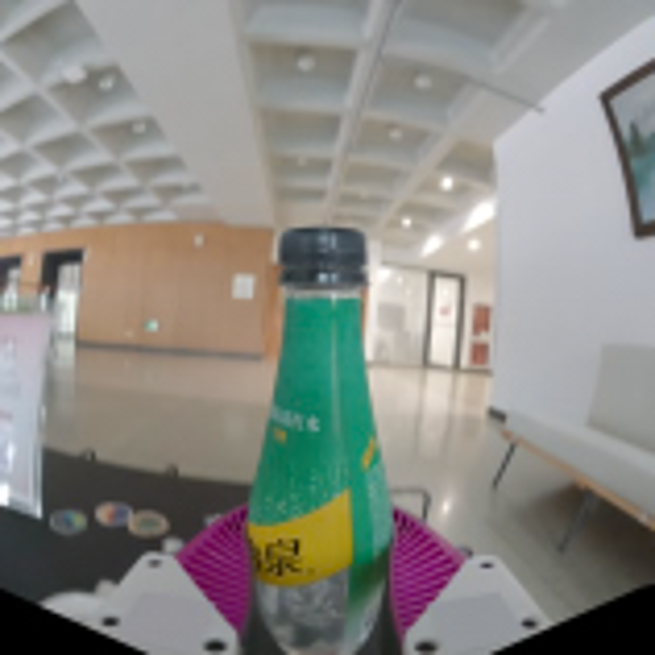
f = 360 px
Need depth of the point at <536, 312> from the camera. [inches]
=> 105.5
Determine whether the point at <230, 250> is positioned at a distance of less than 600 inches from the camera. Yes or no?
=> yes
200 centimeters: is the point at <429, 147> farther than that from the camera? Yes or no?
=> yes
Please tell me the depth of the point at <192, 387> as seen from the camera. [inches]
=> 149.1
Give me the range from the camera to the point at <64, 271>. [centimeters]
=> 715.3
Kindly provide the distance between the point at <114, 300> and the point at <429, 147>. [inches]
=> 278.8
